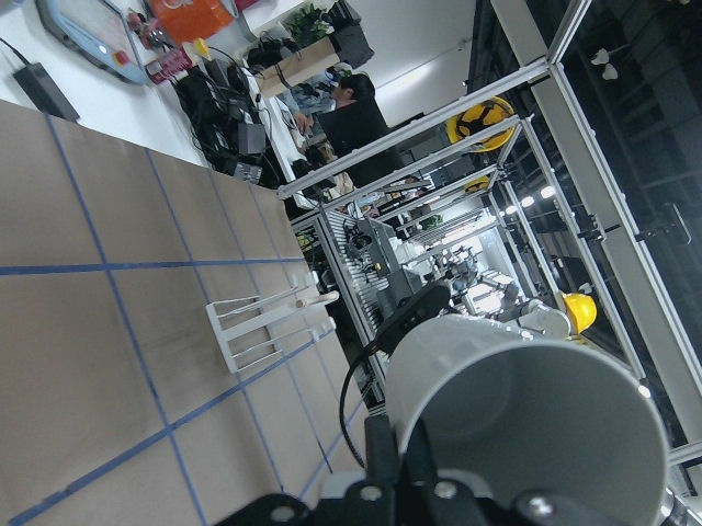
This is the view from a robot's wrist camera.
Checking the point at (627, 406) against the point at (290, 156), the one with less depth is the point at (627, 406).
Of the point at (282, 121) and the point at (573, 20), the camera is farther from the point at (282, 121).
Of the two, the point at (276, 101) and the point at (201, 446), the one nearest the camera is the point at (201, 446).
From the lens, the point at (229, 158) is about 1.4 meters away.
